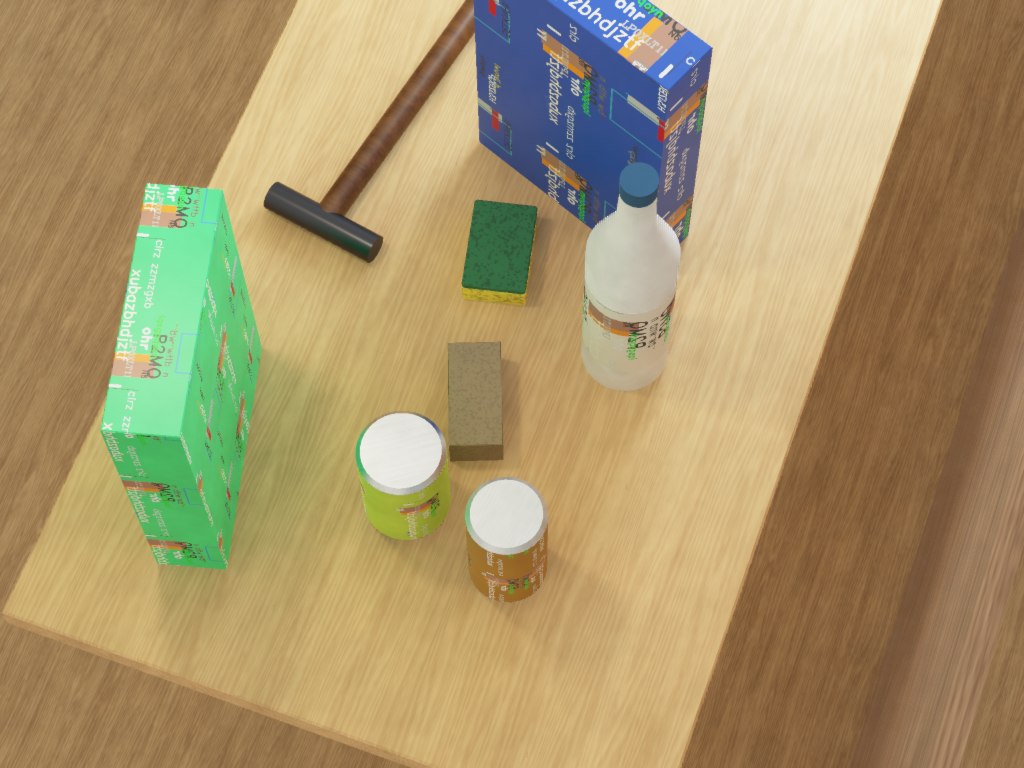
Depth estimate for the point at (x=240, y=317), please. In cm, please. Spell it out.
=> One hundred eighty-seven centimetres.
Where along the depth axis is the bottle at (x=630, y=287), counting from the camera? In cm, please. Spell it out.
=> One hundred eighty centimetres.
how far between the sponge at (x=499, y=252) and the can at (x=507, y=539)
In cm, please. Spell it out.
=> Thirty-two centimetres.
